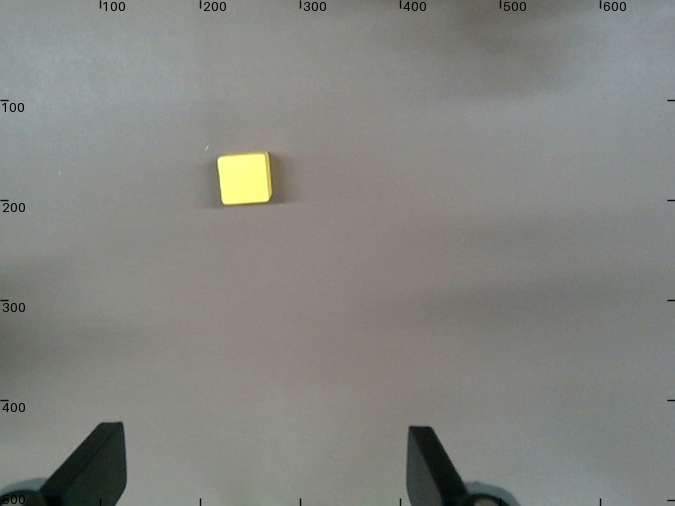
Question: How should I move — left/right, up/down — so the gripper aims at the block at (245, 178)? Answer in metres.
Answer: 0.045m to the left, 0.108m up.

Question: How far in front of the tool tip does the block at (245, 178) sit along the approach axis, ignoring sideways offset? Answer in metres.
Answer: 0.351m.

